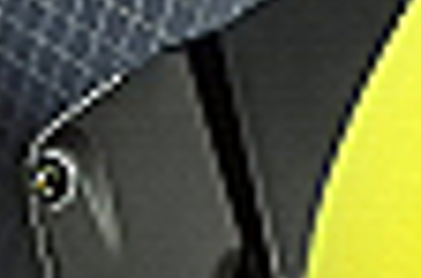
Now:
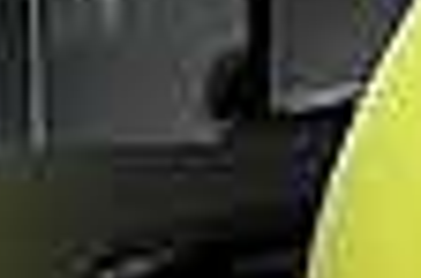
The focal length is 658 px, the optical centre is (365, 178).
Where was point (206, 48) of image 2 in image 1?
[204, 256]
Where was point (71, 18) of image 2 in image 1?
[77, 255]
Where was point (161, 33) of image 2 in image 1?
[161, 251]
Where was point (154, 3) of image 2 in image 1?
[148, 225]
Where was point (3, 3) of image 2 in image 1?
[19, 233]
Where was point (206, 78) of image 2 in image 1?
out of view
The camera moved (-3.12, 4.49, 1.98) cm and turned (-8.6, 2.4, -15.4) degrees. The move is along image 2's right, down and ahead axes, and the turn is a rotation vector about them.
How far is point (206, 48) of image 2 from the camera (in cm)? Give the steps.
In image 1: (204, 256)
Lens distortion: small
With the camera's turn undone = (204, 256) rotated by (8.6, -2.4, 15.4) degrees = (173, 109)
Shift in y = 109 - 48 = 61 px
Pixels from centre = 109 - 178 = -69 px
Depth = (focal length * move down - pixels from centre * move ahead) / shift = (658 * 4.49 - (-69) * 1.98) / 61 = (2954.42 - (-136.62)) / 61 = 3091.04 / 61 = 50.7 cm
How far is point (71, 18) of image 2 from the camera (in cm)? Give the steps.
In image 1: (77, 255)
Lens distortion: small
With the camera's turn undone = (77, 255) rotated by (8.6, -2.4, 15.4) degrees = (46, 73)
Shift in y = 73 - 18 = 55 px
Pixels from centre = 73 - 178 = -105 px
Depth = (focal length * move down - pixels from centre * move ahead) / shift = (658 * 4.49 - (-105) * 1.98) / 55 = (2954.42 - (-207.9)) / 55 = 3162.32 / 55 = 57.5 cm
